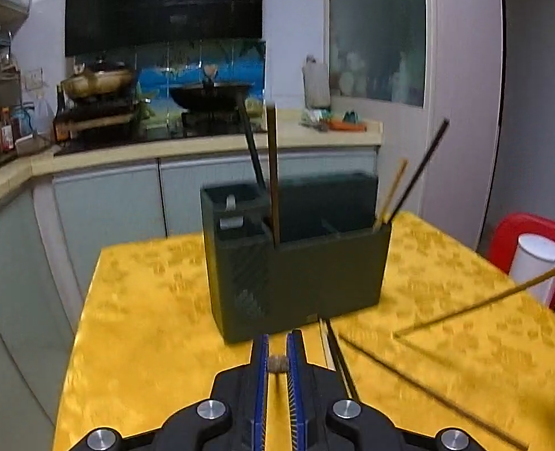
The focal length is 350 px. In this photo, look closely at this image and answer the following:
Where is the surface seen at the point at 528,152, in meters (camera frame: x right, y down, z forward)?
(1.664, -0.530, 1.855)

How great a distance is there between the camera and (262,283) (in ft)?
1.170

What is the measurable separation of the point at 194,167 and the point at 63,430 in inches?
35.80

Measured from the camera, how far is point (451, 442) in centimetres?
6.0

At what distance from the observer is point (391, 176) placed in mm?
1155

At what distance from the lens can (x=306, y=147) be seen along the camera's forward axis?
3.745 ft

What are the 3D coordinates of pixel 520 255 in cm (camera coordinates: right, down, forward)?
(58.8, 5.9, 69.5)

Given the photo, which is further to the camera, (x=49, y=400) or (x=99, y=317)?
(x=49, y=400)

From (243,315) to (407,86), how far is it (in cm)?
95.6

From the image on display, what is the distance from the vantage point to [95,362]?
0.333 m

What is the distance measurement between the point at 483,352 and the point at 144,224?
1026 mm

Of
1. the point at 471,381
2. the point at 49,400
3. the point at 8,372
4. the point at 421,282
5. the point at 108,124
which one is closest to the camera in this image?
the point at 471,381

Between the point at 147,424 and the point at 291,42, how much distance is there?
1647 millimetres

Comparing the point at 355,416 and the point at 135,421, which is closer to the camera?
the point at 355,416

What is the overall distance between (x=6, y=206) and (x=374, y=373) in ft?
3.224

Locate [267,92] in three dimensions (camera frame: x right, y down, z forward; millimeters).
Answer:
(-48, -636, 1581)

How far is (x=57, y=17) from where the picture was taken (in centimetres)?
115.2

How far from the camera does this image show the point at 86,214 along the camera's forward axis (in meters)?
1.022

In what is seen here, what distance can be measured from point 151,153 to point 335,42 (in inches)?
40.17

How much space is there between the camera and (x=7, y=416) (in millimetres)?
548

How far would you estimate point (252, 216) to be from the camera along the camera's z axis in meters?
0.326

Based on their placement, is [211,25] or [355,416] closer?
[355,416]

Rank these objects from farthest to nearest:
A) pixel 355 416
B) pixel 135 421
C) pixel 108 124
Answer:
pixel 108 124
pixel 135 421
pixel 355 416
